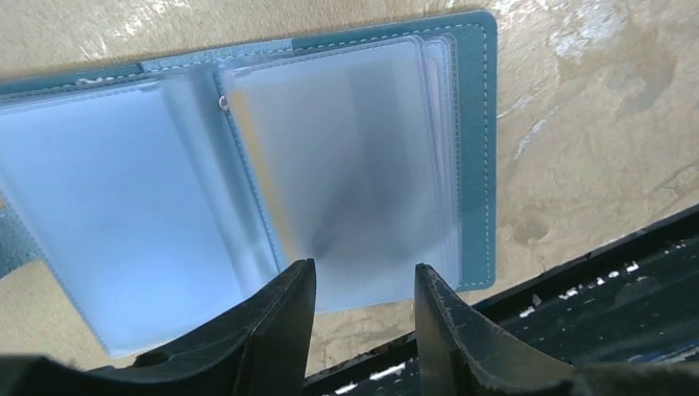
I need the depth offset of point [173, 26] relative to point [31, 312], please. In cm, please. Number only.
-6.0
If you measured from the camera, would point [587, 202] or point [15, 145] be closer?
point [15, 145]
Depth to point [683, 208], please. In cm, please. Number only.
16.3
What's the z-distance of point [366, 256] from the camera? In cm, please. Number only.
16.5
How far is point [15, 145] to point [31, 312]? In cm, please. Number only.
9.0
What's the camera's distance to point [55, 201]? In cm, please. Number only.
14.4
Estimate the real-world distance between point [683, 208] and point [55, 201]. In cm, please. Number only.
22.1
